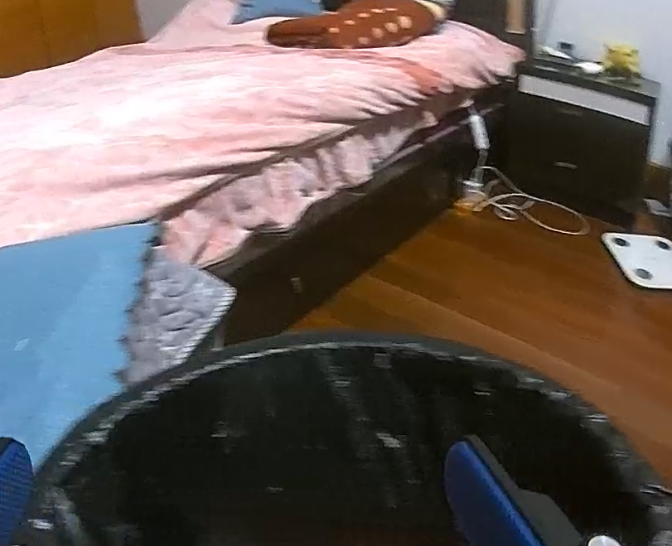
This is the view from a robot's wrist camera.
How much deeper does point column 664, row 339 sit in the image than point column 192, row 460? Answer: about 768 mm
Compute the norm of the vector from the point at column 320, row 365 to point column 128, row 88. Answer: about 1087 mm
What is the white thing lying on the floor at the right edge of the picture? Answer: A bathroom scale
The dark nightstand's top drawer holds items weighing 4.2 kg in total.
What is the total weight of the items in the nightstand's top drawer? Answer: 4.2 kg
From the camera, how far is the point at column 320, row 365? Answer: about 318 mm
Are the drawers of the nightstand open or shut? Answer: The nightstand's drawers are shut.
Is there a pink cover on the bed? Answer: Yes, there is.
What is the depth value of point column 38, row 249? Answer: about 477 mm
